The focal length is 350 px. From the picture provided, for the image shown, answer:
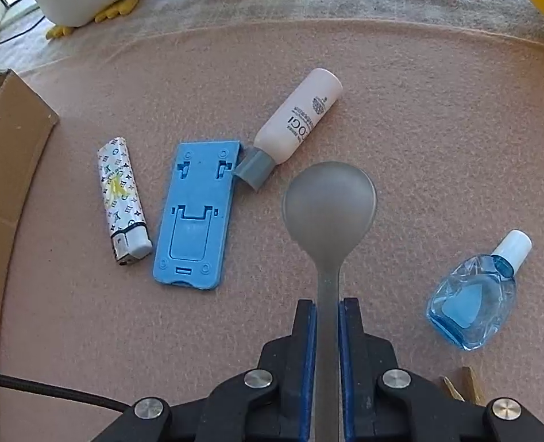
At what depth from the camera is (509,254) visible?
12.2cm

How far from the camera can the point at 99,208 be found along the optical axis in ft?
0.669

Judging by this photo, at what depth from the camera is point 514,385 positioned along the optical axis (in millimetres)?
113

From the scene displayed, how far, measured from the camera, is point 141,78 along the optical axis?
0.790 feet

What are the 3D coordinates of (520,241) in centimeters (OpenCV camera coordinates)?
(10.4, 0.9, 12.3)

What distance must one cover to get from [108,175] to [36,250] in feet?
0.274

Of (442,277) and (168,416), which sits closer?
(168,416)

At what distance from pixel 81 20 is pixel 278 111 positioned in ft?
1.015

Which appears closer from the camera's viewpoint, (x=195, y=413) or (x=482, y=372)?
(x=195, y=413)

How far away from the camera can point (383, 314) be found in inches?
5.54

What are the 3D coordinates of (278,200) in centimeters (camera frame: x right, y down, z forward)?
(0.3, -1.0, 17.3)

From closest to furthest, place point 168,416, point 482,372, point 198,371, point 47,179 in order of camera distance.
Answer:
1. point 168,416
2. point 482,372
3. point 198,371
4. point 47,179

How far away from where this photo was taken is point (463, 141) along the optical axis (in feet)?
0.519

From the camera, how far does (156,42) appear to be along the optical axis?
0.835ft

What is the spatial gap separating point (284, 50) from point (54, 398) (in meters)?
0.262

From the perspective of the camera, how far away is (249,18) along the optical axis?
0.240m

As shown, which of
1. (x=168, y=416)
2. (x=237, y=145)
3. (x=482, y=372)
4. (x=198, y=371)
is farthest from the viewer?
(x=237, y=145)

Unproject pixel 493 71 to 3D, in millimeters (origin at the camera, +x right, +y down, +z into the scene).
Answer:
(129, -91, 169)

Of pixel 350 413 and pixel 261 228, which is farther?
pixel 261 228

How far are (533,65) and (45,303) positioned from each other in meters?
0.345

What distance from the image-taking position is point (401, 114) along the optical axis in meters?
0.173

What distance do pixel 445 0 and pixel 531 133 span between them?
0.417 ft

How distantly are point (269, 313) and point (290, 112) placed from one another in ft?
0.312
